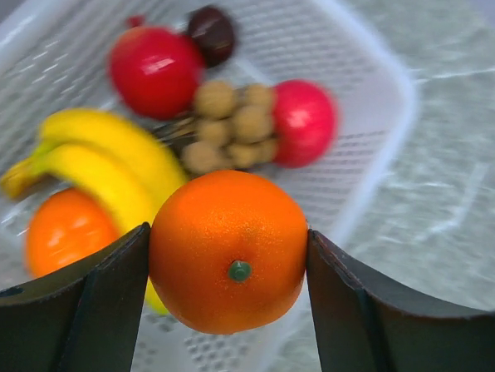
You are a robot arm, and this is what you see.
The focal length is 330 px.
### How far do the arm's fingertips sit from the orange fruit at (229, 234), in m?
0.027

